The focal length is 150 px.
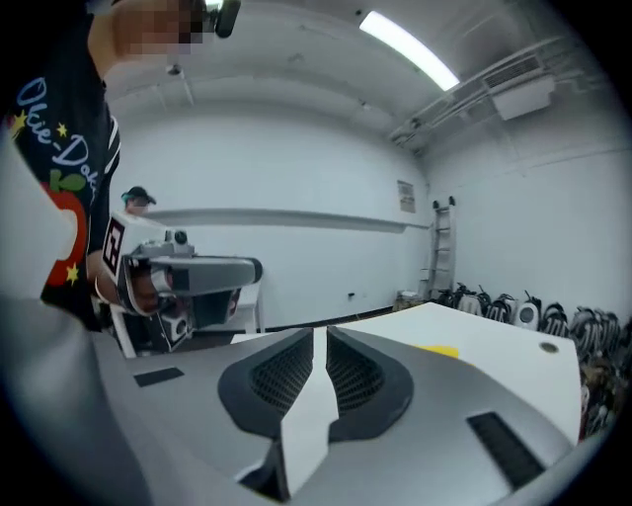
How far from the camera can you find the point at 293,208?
166.3cm

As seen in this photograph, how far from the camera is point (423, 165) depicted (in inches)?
95.40

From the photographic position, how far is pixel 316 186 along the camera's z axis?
5.719ft

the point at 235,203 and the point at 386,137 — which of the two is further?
the point at 386,137

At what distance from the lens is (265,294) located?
1.652 meters

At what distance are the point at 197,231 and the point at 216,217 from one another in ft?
0.915

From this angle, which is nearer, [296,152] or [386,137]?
[296,152]

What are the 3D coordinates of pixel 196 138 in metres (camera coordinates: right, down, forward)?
(-1.484, -1.395, 1.272)

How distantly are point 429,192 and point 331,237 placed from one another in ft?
7.578

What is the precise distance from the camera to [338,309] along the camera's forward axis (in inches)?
76.47

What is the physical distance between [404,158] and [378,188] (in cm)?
106.4

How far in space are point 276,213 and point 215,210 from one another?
69.3 cm

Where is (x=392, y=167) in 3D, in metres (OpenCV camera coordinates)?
(1.286, -1.415, 2.152)

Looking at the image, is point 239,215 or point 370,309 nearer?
point 239,215

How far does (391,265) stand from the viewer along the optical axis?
220.1 centimetres

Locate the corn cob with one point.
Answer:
(434, 350)

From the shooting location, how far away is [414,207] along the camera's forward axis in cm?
229.1

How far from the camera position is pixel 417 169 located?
2371 mm
